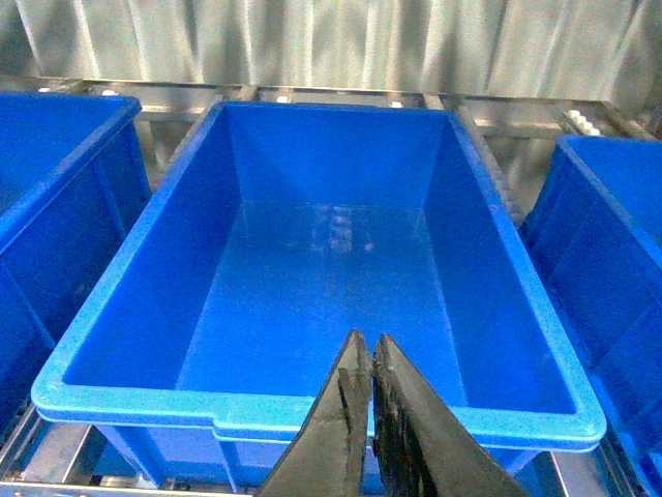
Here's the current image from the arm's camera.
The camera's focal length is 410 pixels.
please estimate depth for the spot at (25, 207)
Answer in a sentence.
=> The spot at (25, 207) has a depth from the camera of 380 millimetres.
Depth to the spot at (108, 359), please. Answer in a sentence.
=> From where the picture was taken, the spot at (108, 359) is about 306 millimetres away.
Could you work out the distance between the spot at (25, 207) and the spot at (234, 149)? Answer in a sentence.
=> The distance from the spot at (25, 207) to the spot at (234, 149) is 343 millimetres.
How far is the spot at (330, 419) from me, looking through this camera? Answer in a sentence.
=> The image puts the spot at (330, 419) at a depth of 70 millimetres.
Distance of the spot at (204, 137) relative to the spot at (330, 419)? Answer in a sentence.
=> The direct distance between the spot at (330, 419) and the spot at (204, 137) works out to 537 millimetres.
I need the actual distance from the spot at (108, 359) to the spot at (534, 328), not the on-screen one. Answer in a sentence.
=> The distance of the spot at (108, 359) from the spot at (534, 328) is about 323 millimetres.
